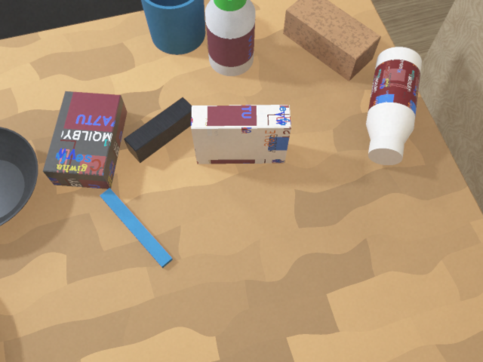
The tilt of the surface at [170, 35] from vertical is 2 degrees.
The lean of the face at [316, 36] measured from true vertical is 1 degree.
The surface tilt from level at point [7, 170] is 0 degrees.
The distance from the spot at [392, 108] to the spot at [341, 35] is 4 inches.
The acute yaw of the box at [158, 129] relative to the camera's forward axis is 47 degrees.
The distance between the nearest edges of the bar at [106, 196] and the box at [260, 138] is 3 inches.
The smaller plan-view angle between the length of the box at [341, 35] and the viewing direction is 47 degrees.
